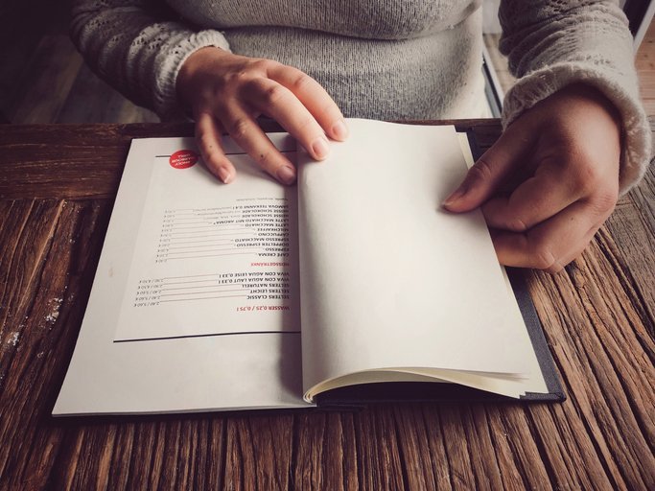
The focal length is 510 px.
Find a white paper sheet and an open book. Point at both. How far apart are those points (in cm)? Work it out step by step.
White paper sheet: pixel (174, 357), depth ≈ 34.7 cm
Open book: pixel (298, 285), depth ≈ 37.8 cm
Difference in the image plane ≈ 9.5 cm
Depth difference = 37.8 - 34.7 = 3.1 cm
Distance = √(difference in the image plane² + depth difference²) = √(9.5² + 3.1²) = 10.0 cm
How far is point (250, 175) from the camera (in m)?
0.45
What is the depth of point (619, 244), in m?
0.41
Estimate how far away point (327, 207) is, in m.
0.39
